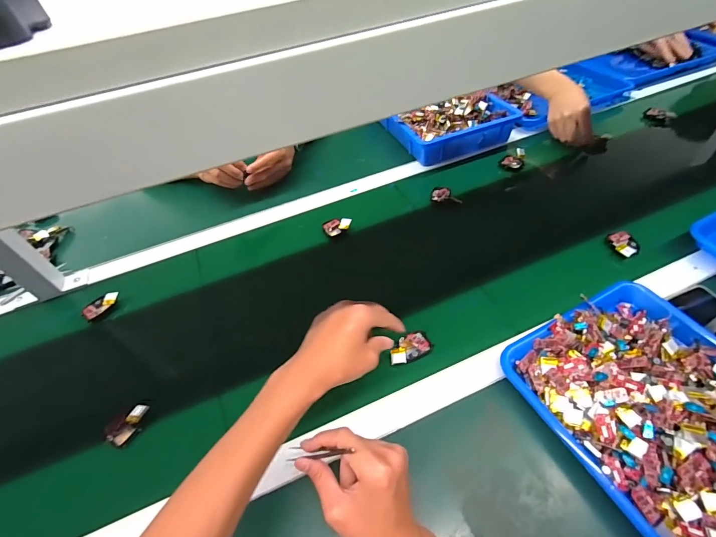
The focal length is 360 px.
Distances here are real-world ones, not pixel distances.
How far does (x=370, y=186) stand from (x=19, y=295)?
655 millimetres

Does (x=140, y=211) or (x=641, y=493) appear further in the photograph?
(x=140, y=211)

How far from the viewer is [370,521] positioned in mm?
309

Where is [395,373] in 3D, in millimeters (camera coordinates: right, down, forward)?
(50, 140, 475)

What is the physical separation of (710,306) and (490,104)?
55.3 centimetres

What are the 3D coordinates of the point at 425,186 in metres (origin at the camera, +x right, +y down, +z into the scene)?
(0.137, -0.166, 0.724)

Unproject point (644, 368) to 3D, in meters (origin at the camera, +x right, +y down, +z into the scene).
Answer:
(0.340, 0.120, 0.425)

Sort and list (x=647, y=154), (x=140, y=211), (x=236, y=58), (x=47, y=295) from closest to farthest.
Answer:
(x=236, y=58)
(x=47, y=295)
(x=140, y=211)
(x=647, y=154)

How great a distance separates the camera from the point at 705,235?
53.6 cm

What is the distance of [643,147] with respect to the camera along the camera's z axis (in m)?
1.363

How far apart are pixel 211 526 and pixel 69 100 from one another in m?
0.281

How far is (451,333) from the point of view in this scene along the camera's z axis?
19.66 inches

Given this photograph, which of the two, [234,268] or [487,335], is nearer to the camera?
[487,335]

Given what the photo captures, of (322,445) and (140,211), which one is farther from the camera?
(140,211)

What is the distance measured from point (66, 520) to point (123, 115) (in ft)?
1.622

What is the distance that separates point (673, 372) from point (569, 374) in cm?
11.6

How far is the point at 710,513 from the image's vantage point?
33.0 centimetres

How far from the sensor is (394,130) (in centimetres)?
79.7

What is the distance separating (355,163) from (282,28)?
2.213ft

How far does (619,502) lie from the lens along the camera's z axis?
0.340m

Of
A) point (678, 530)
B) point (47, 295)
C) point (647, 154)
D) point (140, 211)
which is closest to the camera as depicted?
point (678, 530)

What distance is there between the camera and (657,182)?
1348 mm

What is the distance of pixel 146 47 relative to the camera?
0.130 meters
